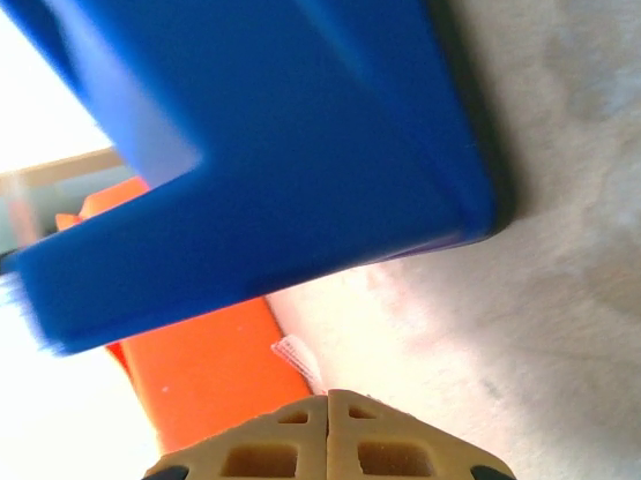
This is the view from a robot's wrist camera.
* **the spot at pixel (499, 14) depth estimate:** 6.3 centimeters
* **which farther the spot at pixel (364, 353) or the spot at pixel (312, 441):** The spot at pixel (364, 353)
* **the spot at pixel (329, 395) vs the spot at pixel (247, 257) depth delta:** 3.1 centimeters
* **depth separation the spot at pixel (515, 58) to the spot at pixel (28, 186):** 62.1 centimeters
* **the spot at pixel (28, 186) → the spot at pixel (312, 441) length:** 76.1 centimeters
